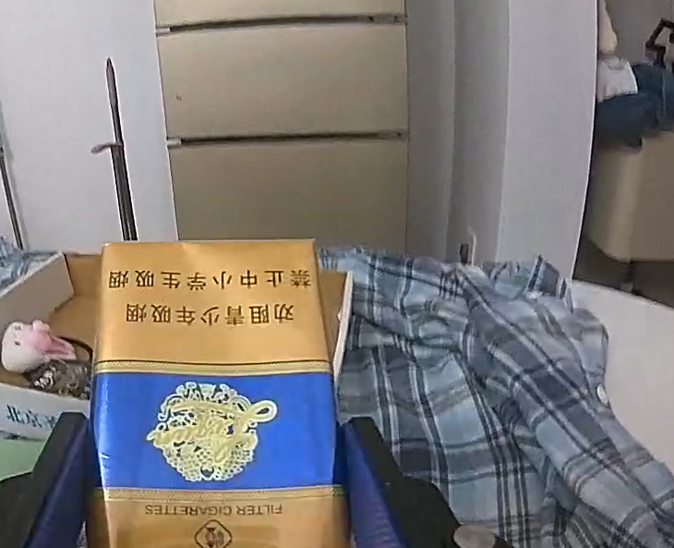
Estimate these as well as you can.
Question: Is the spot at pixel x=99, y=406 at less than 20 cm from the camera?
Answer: yes

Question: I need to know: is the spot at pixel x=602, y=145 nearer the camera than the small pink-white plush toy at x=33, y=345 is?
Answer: no

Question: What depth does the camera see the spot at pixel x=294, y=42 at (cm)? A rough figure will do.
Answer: Roughly 110 cm from the viewpoint.

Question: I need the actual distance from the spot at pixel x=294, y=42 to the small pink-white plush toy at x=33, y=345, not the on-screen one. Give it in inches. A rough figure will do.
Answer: About 37 in.

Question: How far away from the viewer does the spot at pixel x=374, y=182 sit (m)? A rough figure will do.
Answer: 1.23 m or so.

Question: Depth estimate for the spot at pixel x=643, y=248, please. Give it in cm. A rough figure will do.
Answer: Roughly 143 cm from the viewpoint.

